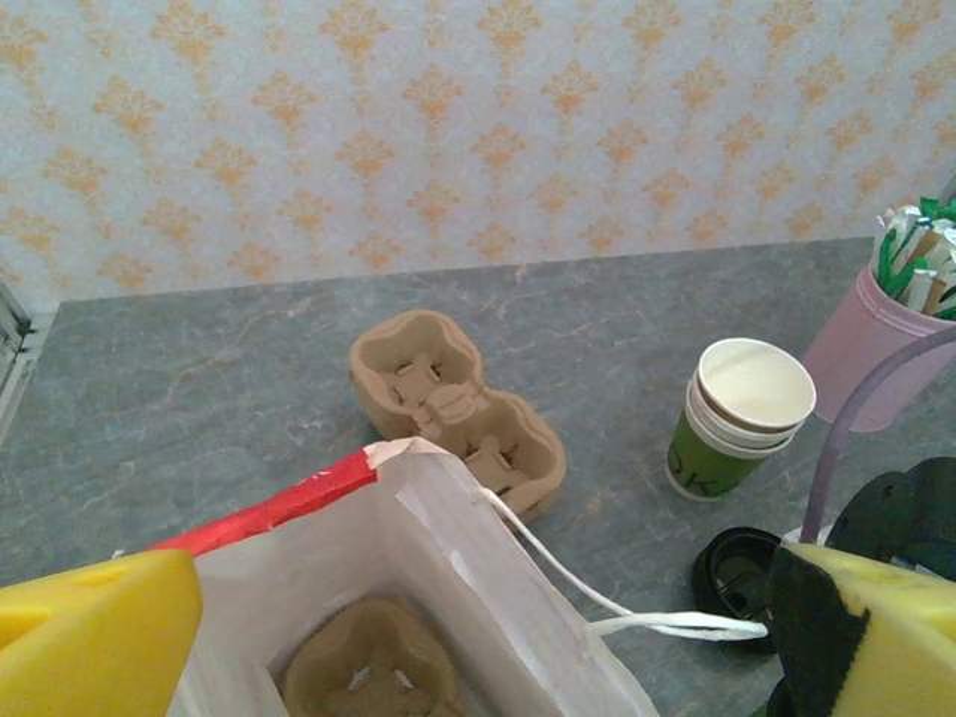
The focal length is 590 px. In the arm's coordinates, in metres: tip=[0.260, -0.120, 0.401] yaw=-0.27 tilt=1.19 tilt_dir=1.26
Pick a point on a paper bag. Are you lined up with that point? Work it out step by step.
Paper bag: pixel (433, 538)
Going straight down, the gripper lands: below the picture
Gap right in the picture ~ -0.008 m
Gap up in the picture ~ 0.091 m
Picture right, in the arm's axes = (cos(yaw), sin(yaw)) = (cos(-0.27), sin(-0.27)) = (0.964, -0.267)
Picture up, in the arm's axes = (-sin(yaw), cos(yaw)) = (0.267, 0.964)
Move = gap right * picture right + gap up * picture up = -0.008 * (0.964, -0.267) + 0.091 * (0.267, 0.964) = (0.017, 0.090) m
New position = tip + move = (0.260, -0.120) + (0.017, 0.090) = (0.277, -0.030) m
Distance to move = sqrt(0.017**2 + 0.090**2) = 0.092 m
Lined up (within 0.02 m)? 0.092 >= 0.02, so no
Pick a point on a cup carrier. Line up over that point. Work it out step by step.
Cup carrier: pixel (366, 672)
Going straight down, the gripper lands: below the picture
Gap right in the picture ~ -0.052 m
Gap up in the picture ~ 0.081 m
Picture right, in the arm's axes = (cos(yaw), sin(yaw)) = (cos(-0.27), sin(-0.27)) = (0.964, -0.267)
Picture up, in the arm's axes = (-sin(yaw), cos(yaw)) = (0.267, 0.964)
Move = gap right * picture right + gap up * picture up = -0.052 * (0.964, -0.267) + 0.081 * (0.267, 0.964) = (-0.029, 0.092) m
New position = tip + move = (0.260, -0.120) + (-0.029, 0.092) = (0.231, -0.028) m
Distance to move = sqrt((-0.029)**2 + 0.092**2) = 0.096 m
Lined up to begin with (within 0.02 m)? 0.096 >= 0.02, so no
